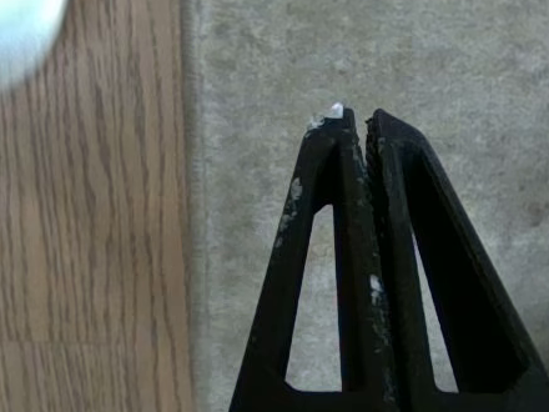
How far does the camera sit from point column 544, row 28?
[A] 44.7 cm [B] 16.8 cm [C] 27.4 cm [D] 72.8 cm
[A]
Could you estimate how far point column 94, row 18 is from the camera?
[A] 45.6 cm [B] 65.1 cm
[A]
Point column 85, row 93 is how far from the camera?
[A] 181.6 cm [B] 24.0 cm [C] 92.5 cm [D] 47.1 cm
[D]
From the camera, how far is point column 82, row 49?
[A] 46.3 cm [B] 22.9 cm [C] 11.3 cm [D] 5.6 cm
[A]
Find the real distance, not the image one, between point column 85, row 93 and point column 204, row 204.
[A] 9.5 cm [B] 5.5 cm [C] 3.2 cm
[A]
